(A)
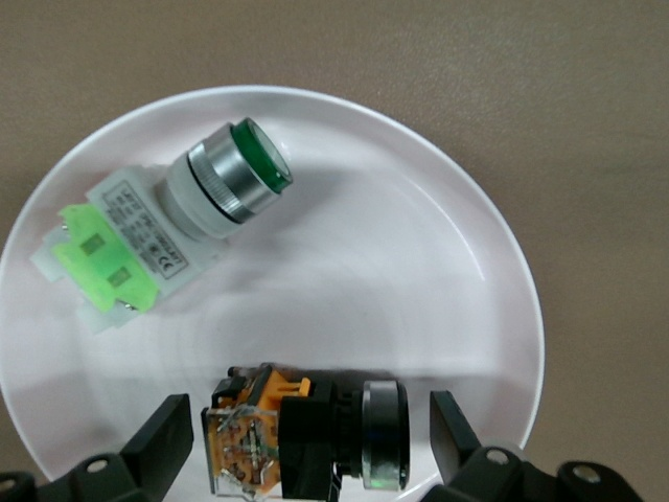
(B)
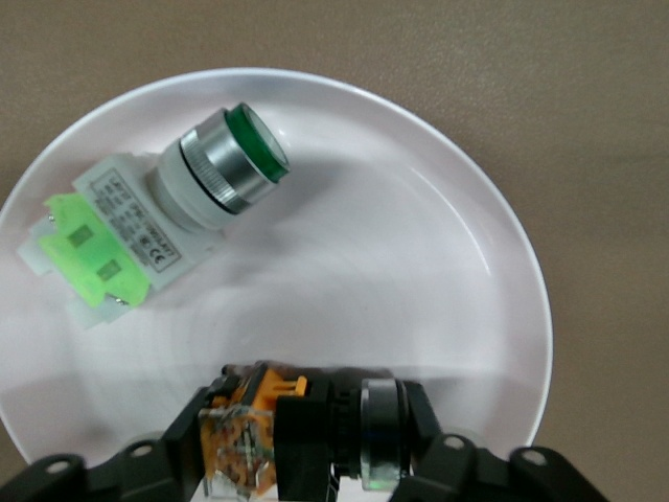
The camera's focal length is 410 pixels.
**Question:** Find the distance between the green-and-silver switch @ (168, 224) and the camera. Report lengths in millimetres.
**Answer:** 110 mm

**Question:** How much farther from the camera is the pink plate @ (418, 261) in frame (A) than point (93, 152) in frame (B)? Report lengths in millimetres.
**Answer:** 23 mm

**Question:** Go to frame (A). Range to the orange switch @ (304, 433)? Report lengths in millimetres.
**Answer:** 129 mm

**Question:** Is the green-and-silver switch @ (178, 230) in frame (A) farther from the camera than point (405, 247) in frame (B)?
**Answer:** no

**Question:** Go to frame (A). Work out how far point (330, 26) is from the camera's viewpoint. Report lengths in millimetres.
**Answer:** 128 mm

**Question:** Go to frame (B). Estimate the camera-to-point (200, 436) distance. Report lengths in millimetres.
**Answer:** 130 mm

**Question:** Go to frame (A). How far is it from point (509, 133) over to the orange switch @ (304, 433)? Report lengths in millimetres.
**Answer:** 119 mm

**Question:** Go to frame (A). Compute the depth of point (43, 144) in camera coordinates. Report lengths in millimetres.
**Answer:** 139 mm

